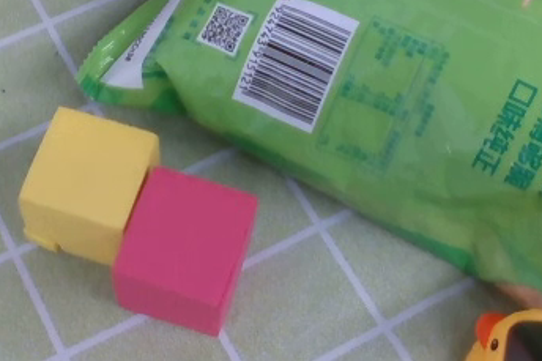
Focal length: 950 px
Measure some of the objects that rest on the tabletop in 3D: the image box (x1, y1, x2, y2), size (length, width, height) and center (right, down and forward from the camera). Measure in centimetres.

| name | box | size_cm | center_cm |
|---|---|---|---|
| red cube | [113, 167, 257, 336] | [4.0, 3.7, 3.9] | [-2.8, 2.6, 31.2] |
| yellow cube | [19, 107, 159, 266] | [3.8, 3.6, 3.7] | [-6.0, 0.6, 32.0] |

